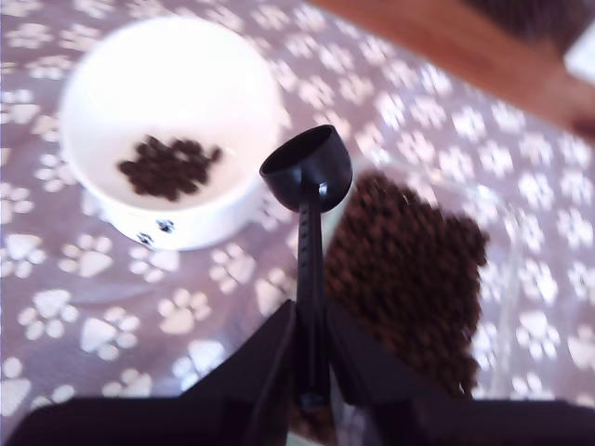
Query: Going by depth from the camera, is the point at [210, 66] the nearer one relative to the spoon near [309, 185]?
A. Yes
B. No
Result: B
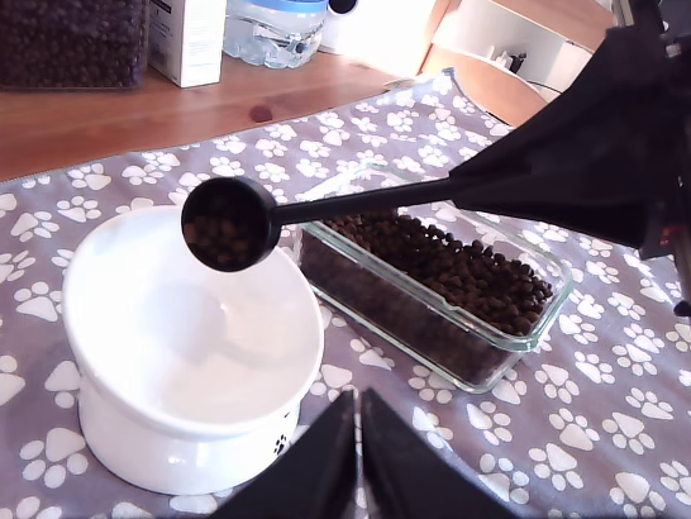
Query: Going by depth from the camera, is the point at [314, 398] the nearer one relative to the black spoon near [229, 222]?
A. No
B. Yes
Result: A
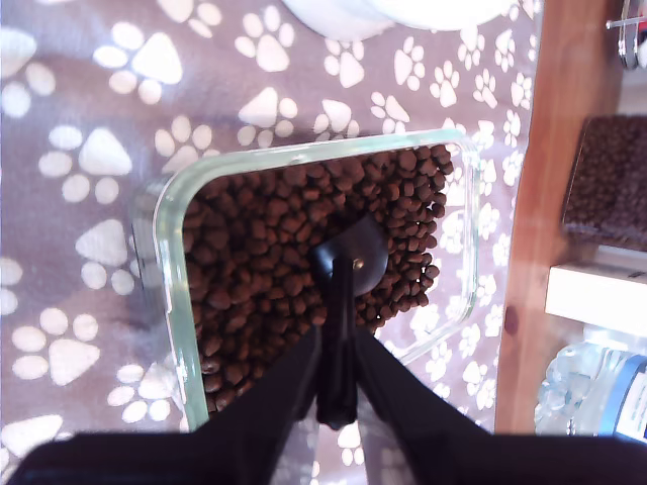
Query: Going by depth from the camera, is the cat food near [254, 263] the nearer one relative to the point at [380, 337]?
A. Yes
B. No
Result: A
